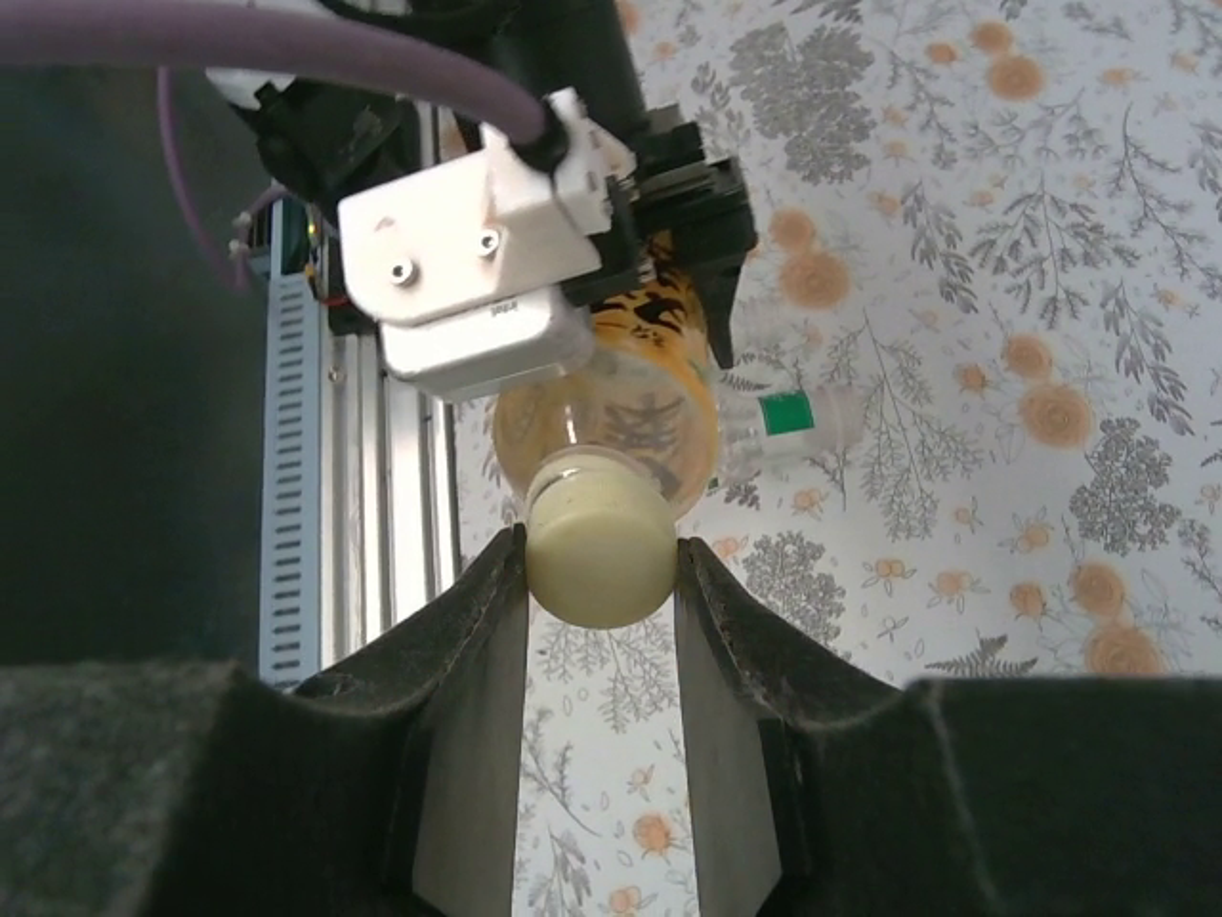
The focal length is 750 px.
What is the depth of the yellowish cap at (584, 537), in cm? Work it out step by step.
Physical size ~ 2.8 cm
Opposite edges: (527, 537), (676, 537)
Size in the image = 676 - 527 = 149 px
Distance from the camera = focal length * physical size / size in the image = 750 * 2.8 / 149 = 14.1 cm
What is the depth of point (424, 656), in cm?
8.5
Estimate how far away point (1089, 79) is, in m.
0.533
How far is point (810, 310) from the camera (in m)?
0.502
